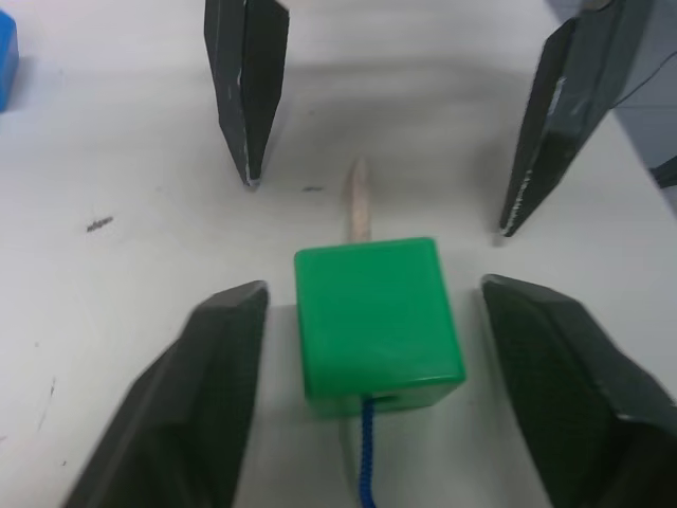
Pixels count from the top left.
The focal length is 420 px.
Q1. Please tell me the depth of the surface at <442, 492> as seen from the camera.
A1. ~8.4 centimetres

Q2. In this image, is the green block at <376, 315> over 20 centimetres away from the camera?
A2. no

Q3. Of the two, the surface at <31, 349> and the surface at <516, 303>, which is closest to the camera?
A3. the surface at <516, 303>

